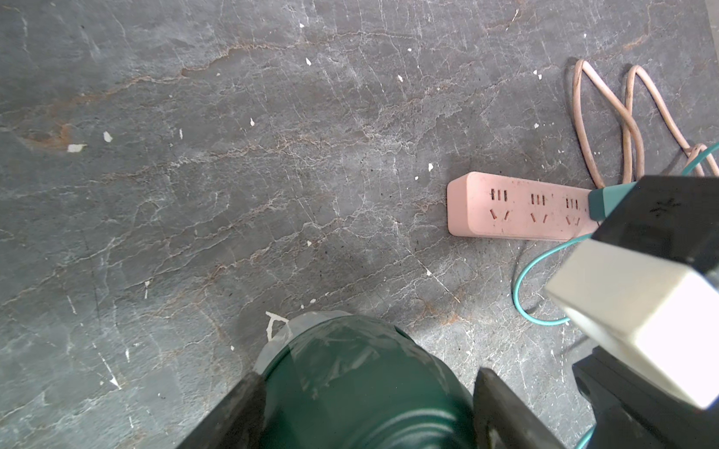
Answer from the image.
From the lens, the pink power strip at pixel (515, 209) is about 0.22 m away.
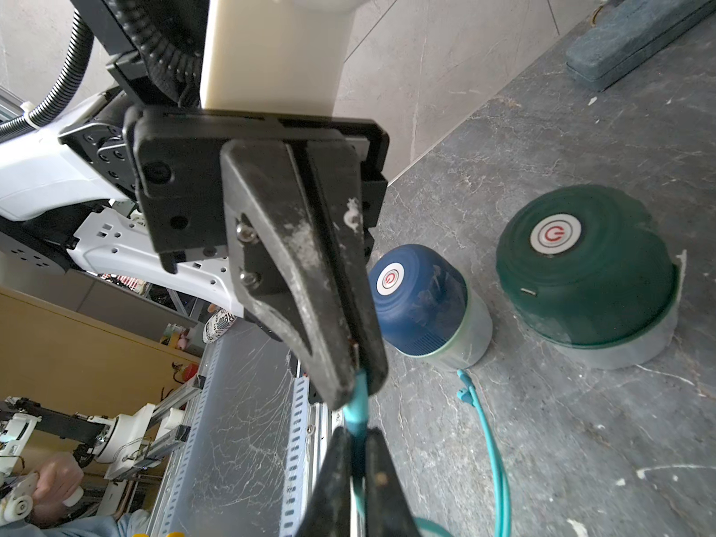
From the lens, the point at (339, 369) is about 0.08 m away.
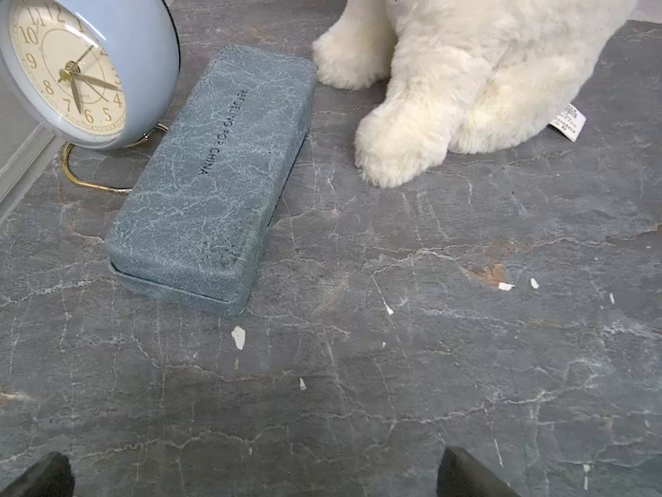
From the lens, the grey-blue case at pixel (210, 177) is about 0.17 m away.
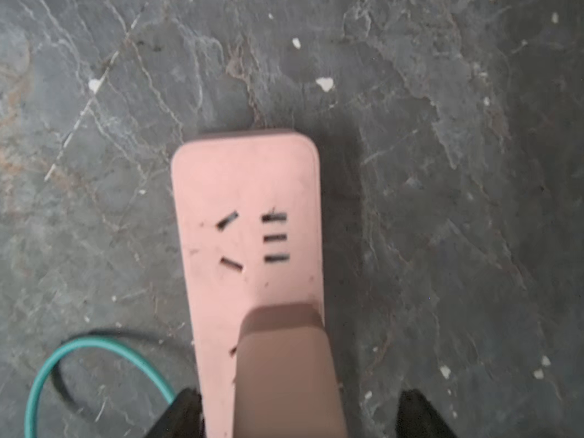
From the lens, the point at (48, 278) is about 0.14 m away.
